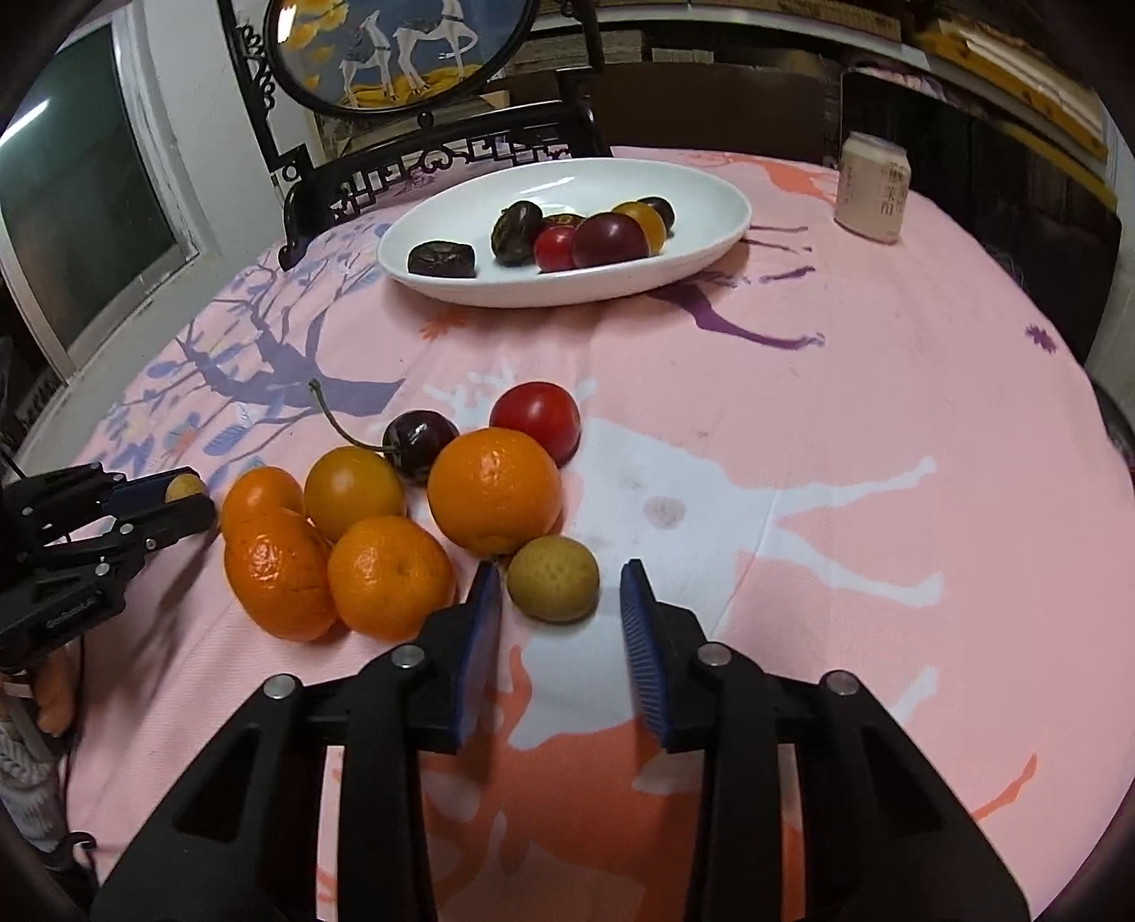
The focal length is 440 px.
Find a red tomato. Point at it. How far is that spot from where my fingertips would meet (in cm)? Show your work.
Where the fingertips would meet: at (565, 583), depth ~ 12.9 cm
Red tomato: at (538, 408), depth ~ 14.8 cm
Forward = object depth - fingertip depth = 14.8 - 12.9 = 1.9 cm
Right of the fingertips ~ -0.9 cm
Down from the fingertips ~ -5.5 cm
Total distance = sqrt(forward**2 + right**2 + down**2) = sqrt(1.9**2 + (-0.9)**2 + (-5.5)**2) = 5.9 cm
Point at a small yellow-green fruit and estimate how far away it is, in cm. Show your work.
Pixel: (553, 574)
Opposite edges: (507, 579), (599, 579)
Size in pixels = 599 - 507 = 92 px
Real size ~ 2.6 cm
Distance from the camera = focal length * real size / size in pixels = 440 * 2.6 / 92 = 12.4 cm
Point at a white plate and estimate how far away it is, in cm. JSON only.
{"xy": [711, 209], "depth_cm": 26.4}
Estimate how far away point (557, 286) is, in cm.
18.8
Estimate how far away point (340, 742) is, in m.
0.06
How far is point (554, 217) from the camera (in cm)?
24.8
